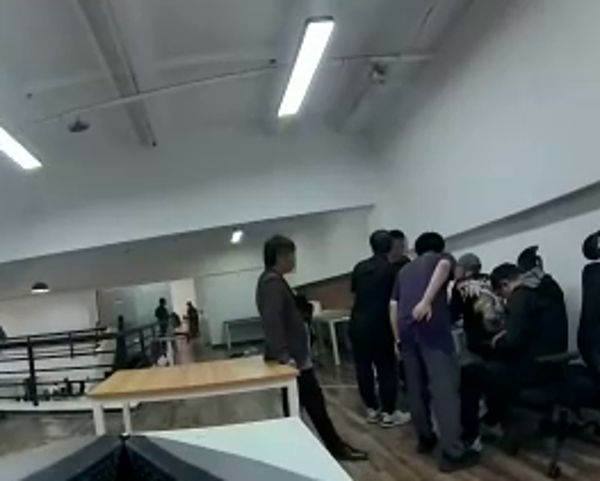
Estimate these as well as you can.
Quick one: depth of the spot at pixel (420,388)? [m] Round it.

About 2.21 m.

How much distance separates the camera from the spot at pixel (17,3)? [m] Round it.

1.54 m.

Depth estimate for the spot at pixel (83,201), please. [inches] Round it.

Its depth is about 130 in.

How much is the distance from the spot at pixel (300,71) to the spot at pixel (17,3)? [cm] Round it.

About 203 cm apart.

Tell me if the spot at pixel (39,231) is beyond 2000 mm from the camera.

Yes

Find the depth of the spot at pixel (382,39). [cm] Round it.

Around 302 cm.

